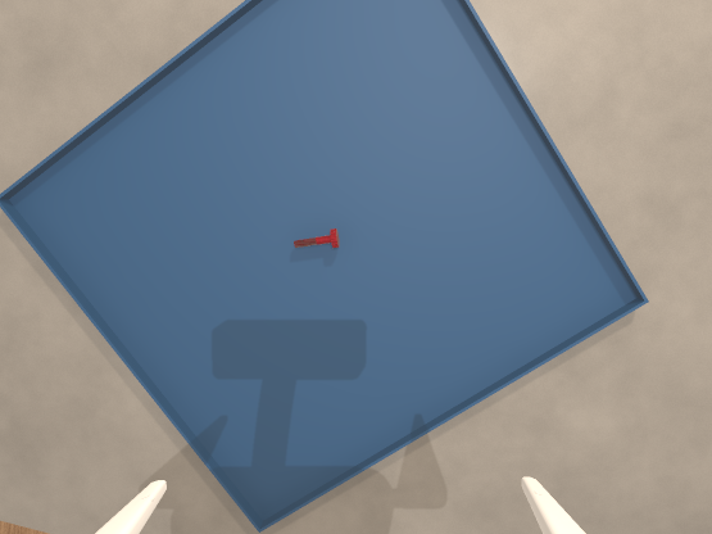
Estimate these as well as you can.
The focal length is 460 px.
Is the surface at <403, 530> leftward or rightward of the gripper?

Right.

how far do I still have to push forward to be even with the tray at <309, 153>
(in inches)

6.9 inches.

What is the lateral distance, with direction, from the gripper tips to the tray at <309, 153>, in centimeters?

Left 3.1 centimeters.

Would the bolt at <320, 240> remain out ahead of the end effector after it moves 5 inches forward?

Yes.

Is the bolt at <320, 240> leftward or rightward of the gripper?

Left.

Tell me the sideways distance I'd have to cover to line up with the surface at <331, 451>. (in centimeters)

Left 2.1 centimeters.

